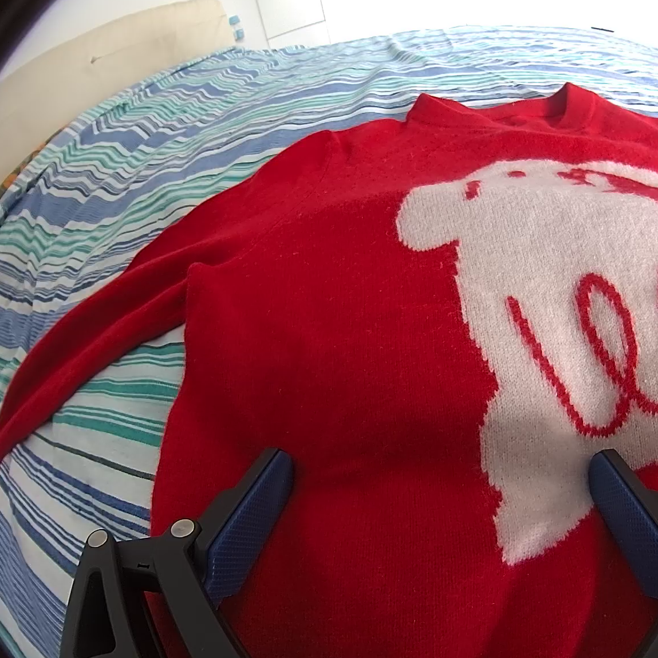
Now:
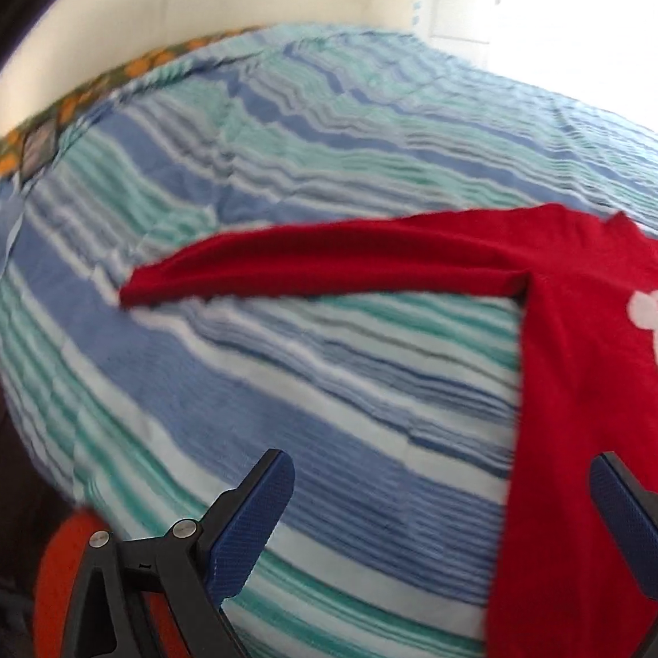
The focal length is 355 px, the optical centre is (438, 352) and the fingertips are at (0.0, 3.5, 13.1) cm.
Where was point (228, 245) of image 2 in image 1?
[17, 383]
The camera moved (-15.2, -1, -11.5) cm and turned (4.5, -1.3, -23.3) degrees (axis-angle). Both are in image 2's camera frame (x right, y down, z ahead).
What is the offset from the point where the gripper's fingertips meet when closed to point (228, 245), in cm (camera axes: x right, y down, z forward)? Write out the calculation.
In image 1: (17, 383)
Lens distortion: too large to triangulate
Estimated depth ≈ 22.9 cm
Right of the camera ≈ -16.1 cm
Down from the camera ≈ -8.2 cm
Offset = (right, down, depth) - fingertips = (-16.1, -8.2, 22.9) - (0.0, 3.5, 13.1) = (-16.1, -11.7, 9.8) cm
Between the fingers? no
